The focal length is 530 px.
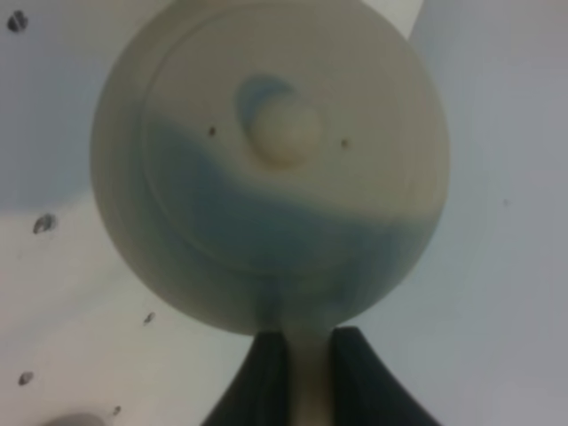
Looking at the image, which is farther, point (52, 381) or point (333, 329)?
point (52, 381)

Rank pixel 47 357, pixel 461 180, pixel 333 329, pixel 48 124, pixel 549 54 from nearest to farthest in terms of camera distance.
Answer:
pixel 333 329, pixel 48 124, pixel 47 357, pixel 549 54, pixel 461 180

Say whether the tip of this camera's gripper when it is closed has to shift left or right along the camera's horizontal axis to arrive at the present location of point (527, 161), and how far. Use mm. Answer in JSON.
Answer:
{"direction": "right", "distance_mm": 174}

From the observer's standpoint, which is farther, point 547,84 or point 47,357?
point 547,84

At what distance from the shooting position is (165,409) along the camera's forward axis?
393 millimetres

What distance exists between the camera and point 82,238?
0.238 m

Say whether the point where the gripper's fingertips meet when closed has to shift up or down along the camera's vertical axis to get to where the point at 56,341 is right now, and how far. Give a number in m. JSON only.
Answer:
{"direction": "down", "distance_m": 0.030}

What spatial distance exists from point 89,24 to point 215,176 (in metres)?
0.073

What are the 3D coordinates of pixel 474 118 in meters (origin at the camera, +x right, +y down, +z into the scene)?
(0.145, -0.074, 0.407)

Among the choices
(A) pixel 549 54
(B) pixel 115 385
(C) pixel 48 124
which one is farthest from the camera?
(A) pixel 549 54

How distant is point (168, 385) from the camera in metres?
0.375

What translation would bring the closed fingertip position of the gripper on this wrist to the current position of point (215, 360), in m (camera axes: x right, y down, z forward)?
(-0.057, 0.082, 0.298)

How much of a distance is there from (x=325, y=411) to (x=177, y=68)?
4.36 inches

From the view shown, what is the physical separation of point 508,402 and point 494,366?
0.033 meters

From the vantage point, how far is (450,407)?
474 millimetres

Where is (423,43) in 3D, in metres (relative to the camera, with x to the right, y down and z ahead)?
(0.109, -0.132, 0.415)

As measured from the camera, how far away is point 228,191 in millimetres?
168

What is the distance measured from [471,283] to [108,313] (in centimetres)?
28.9

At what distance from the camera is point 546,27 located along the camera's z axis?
36.6cm

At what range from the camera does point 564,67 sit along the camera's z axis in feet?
1.200

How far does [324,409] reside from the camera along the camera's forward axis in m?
0.108

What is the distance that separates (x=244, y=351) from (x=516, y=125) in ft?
0.912

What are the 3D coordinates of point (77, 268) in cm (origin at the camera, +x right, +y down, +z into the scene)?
(-9.3, 2.4, 24.5)

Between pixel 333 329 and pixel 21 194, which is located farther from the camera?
pixel 21 194

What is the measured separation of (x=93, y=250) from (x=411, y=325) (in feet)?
1.026

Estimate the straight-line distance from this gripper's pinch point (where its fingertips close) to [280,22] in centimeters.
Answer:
10.0

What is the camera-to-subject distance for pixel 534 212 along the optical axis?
399mm
